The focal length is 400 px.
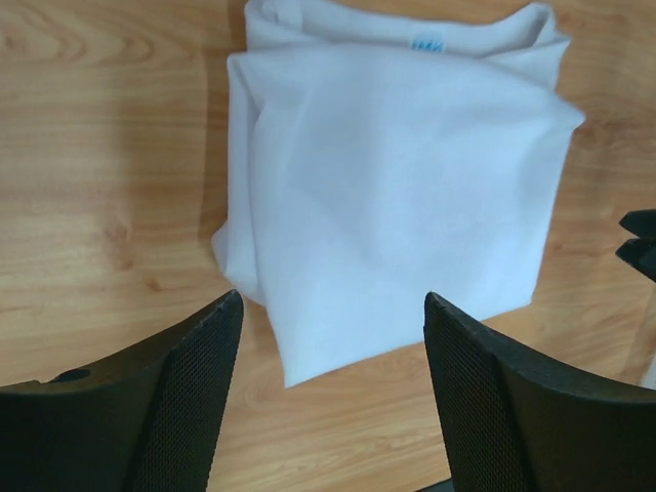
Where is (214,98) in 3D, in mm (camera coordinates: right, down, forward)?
(-64, -80, 211)

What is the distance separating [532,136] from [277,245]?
186 mm

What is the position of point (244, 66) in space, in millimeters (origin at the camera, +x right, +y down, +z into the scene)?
(-42, -86, 186)

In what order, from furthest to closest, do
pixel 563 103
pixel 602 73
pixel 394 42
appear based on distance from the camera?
pixel 602 73
pixel 563 103
pixel 394 42

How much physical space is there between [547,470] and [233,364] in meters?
0.102

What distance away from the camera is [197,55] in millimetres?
201

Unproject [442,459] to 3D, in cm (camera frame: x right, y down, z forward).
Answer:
(11.1, 21.8, 41.1)

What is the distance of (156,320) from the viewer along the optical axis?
23.7cm

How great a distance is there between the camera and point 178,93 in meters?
0.203

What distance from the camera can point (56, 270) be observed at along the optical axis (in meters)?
0.206

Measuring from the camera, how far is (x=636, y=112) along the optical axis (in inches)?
14.12

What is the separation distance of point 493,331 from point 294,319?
0.475 feet

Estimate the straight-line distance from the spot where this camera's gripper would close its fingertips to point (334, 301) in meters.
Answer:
0.094

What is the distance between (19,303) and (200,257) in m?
0.092

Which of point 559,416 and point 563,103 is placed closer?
point 559,416

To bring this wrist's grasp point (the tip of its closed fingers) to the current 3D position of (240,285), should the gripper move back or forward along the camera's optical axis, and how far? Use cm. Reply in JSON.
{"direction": "forward", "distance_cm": 7.4}

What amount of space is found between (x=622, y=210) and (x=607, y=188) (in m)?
0.043

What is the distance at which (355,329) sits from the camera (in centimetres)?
25.8

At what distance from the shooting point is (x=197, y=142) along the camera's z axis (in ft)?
0.704

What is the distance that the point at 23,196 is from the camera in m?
0.189

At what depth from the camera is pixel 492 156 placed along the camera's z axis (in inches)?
10.38

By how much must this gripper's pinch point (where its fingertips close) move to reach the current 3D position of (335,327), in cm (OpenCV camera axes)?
(0.2, 2.8, 10.1)

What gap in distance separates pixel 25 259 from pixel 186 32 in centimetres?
13.9

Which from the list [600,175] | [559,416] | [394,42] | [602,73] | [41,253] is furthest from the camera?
[600,175]

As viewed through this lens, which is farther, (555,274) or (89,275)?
(555,274)

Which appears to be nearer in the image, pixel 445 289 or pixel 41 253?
pixel 41 253

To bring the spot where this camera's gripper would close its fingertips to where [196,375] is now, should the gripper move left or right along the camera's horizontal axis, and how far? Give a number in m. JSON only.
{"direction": "left", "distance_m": 0.034}
